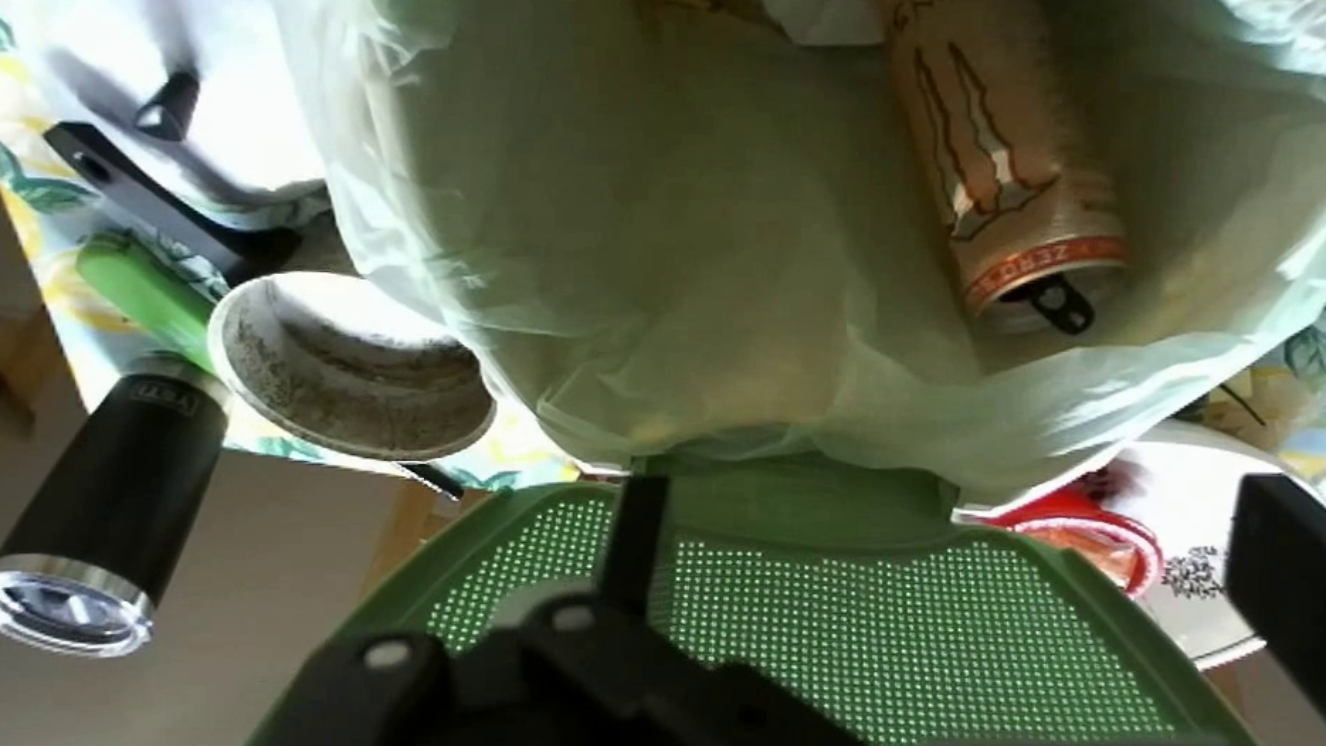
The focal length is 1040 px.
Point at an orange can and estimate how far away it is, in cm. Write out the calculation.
Position in the image: (999, 107)
Opposite edges: (915, 150), (1068, 98)
Apparent size = √((1068 − 915)² + (150 − 98)²) = 162 px
Physical size ≈ 5.5 cm
Distance = focal length × physical size / apparent size = 1040 × 5.5 / 162 = 35.3 cm
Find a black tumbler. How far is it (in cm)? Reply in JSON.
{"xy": [105, 505], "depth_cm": 61.5}
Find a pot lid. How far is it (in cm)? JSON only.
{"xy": [169, 37], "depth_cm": 48.2}
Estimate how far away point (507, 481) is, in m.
0.783
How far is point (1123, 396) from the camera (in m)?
0.312
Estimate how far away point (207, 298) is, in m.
0.650
